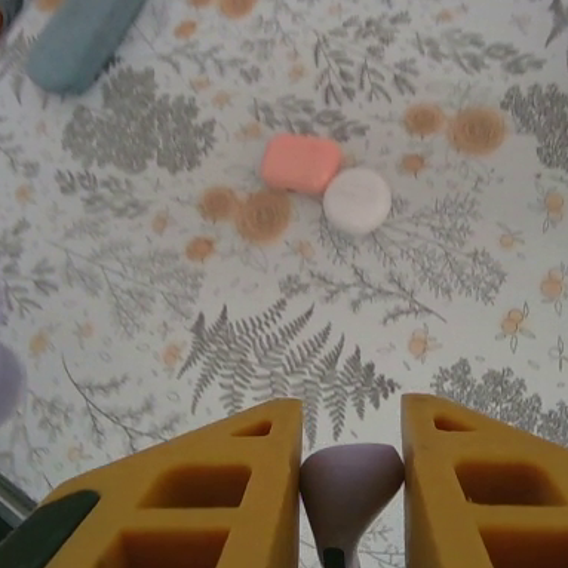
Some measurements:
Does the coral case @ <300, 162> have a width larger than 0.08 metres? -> no
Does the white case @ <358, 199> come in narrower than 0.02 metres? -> no
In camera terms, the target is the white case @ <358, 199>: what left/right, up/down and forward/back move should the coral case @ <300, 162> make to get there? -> 0.043 metres to the right / 0.028 metres down / 0.021 metres back
